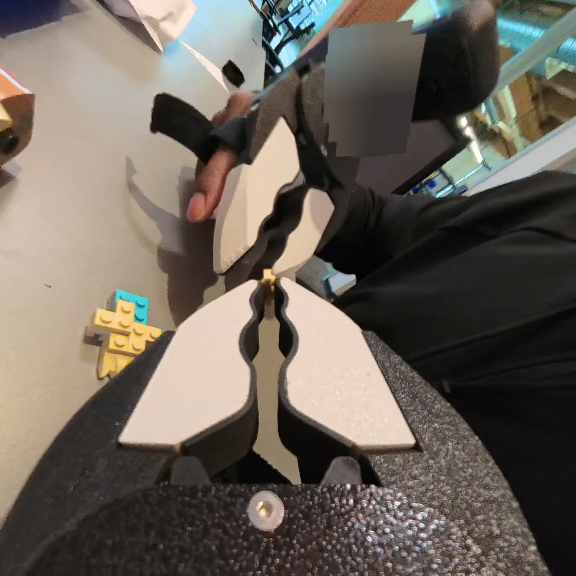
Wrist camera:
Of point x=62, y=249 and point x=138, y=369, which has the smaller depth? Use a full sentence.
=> Between point x=62, y=249 and point x=138, y=369, the one that comes first in depth is point x=138, y=369.
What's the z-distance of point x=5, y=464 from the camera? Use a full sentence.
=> Point x=5, y=464 appears at a camera distance of 3.5 in.
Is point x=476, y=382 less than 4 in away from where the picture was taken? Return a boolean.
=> false
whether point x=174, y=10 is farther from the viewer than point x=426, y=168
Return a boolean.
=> false
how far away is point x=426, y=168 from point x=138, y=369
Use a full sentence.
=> The direct distance between point x=138, y=369 and point x=426, y=168 works out to 32.5 in.
